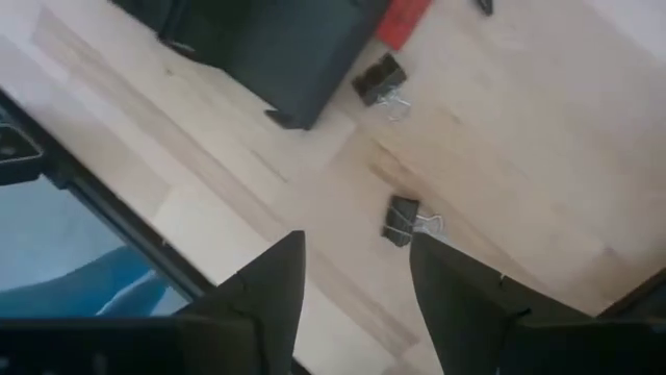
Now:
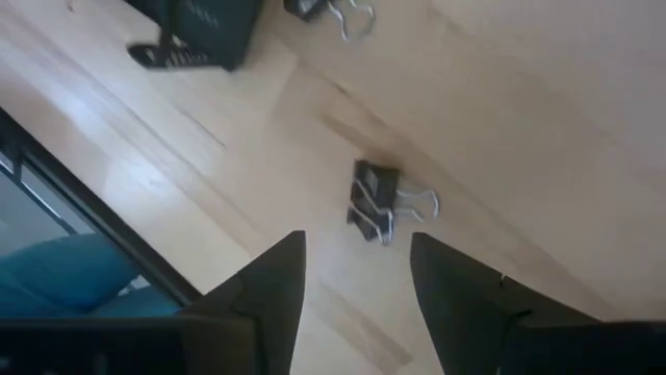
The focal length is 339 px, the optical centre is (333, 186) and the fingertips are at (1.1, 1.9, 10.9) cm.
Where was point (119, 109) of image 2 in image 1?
[195, 151]
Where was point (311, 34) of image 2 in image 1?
[368, 113]
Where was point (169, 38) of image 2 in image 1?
[262, 104]
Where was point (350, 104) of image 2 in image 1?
[389, 158]
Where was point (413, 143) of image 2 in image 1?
[429, 185]
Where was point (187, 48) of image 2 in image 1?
[275, 112]
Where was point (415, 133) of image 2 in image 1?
[431, 179]
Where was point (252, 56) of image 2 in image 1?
[322, 122]
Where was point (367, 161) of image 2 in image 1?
[397, 195]
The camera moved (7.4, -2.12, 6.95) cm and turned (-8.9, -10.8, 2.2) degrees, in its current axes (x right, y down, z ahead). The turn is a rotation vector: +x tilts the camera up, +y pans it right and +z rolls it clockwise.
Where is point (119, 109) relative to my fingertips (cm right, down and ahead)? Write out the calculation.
Same point in image 1: (195, 151)
Lens distortion: small
Corrected for the turn = (195, 151) rotated by (8.9, 10.8, -2.2) degrees = (260, 104)
Shift in x = 260 − 119 = 141 px
Pixels from centre = 260 − 333 = -73 px
Depth = (focal length × move right − pixels from centre × move ahead) ÷ shift = (339 × 7.4 − (-73) × 6.95) ÷ 141 = (2508.6 − (-507.35)) ÷ 141 = 3015.95 ÷ 141 = 21.4 cm
Right of the camera ≈ -13.7 cm
Down from the camera ≈ -4.9 cm
Offset = (right, down, depth) − fingertips = (-13.7, -4.9, 21.4) − (1.1, 1.9, 10.9) = (-14.8, -6.8, 10.5) cm
Would closing now pinch that exact spot? no
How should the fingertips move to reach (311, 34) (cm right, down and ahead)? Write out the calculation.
Same point in image 1: (368, 113)
Lens distortion: small
Corrected for the turn = (368, 113) rotated by (8.9, 10.8, -2.2) degrees = (434, 49)
Shift in x = 434 − 311 = 123 px
Pixels from centre = 434 − 333 = 101 px
Depth = (focal length × move right − pixels from centre × move ahead) ÷ shift = (339 × 7.4 − 101 × 6.95) ÷ 123 = (2508.6 − 701.95) ÷ 123 = 1806.65 ÷ 123 = 14.7 cm
Right of the camera = (x − centre x) × depth ÷ focal length = (311 − 333) × 14.7 ÷ 339 = -1.0 cm
Down from the camera = (y − centre y) × depth ÷ focal length = (34 − 186) × 14.7 ÷ 339 = -6.6 cm
Offset = (right, down, depth) − fingertips = (-1.0, -6.6, 14.7) − (1.1, 1.9, 10.9) = (-2.1, -8.5, 3.8) cm
Would closing now pinch that exact spot? no
